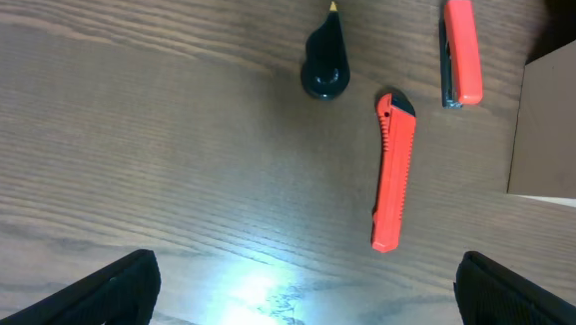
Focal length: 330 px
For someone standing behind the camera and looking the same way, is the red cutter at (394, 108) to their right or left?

right

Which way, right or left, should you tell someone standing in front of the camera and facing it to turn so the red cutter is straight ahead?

left

